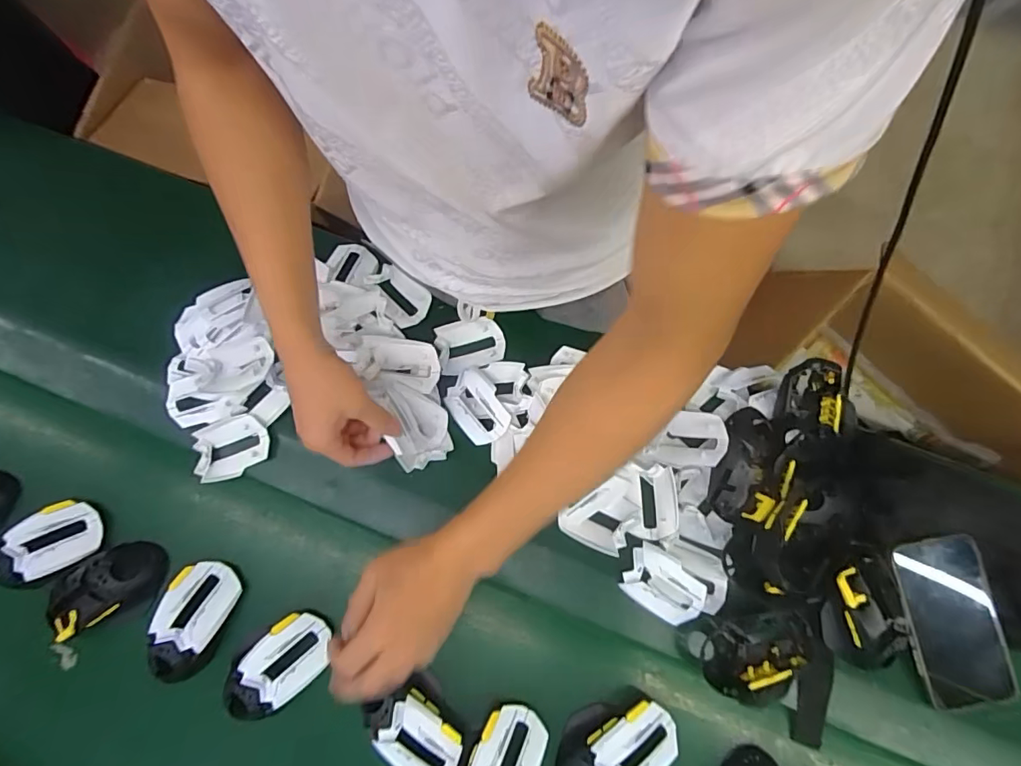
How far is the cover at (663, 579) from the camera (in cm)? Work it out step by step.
Edge pixels: (631, 552), (706, 601)
True span ≈ 8.9 cm
Span in the image = √((706 - 631)² + (601 - 552)²) = 90 px
Focal length ≈ 510 px
Distance = focal length · true span / span in the image = 510 · 8.9 / 90 = 50.4 cm
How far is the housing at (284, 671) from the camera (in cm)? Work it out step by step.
Edge pixels: (227, 711), (328, 621)
True span ≈ 13.4 cm
Span in the image = √((328 - 227)² + (711 - 621)²) = 135 px
Distance = focal length · true span / span in the image = 510 · 13.4 / 135 = 50.6 cm
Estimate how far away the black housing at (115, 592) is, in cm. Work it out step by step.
Edge pixels: (46, 618), (168, 554)
True span ≈ 14.5 cm
Span in the image = √((168 - 46)² + (618 - 554)²) = 138 px
Distance = focal length · true span / span in the image = 510 · 14.5 / 138 = 53.6 cm
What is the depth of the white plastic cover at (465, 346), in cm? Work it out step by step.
Edge pixels: (439, 354), (503, 333)
True span ≈ 7.8 cm
Span in the image = √((503 - 439)² + (354 - 333)²) = 67 px
Distance = focal length · true span / span in the image = 510 · 7.8 / 67 = 59.4 cm
